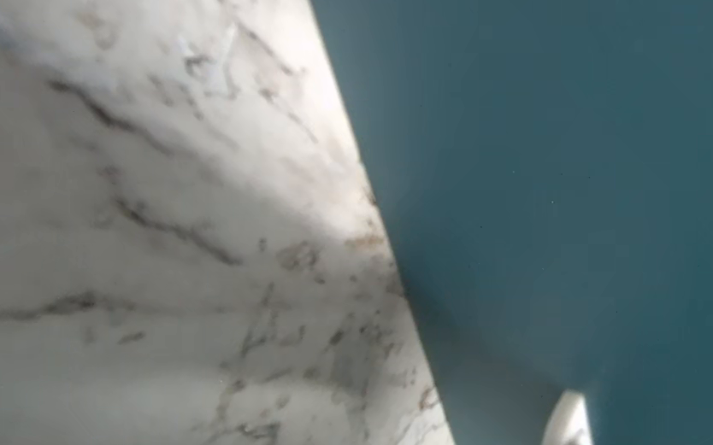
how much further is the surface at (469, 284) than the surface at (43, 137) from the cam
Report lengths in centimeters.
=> approximately 2.2 centimeters
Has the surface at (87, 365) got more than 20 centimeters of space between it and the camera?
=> no
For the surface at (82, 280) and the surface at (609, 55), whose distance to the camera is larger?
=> the surface at (82, 280)
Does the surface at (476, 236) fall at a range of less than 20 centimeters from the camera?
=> yes
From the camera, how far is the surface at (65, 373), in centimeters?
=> approximately 7.8 centimeters
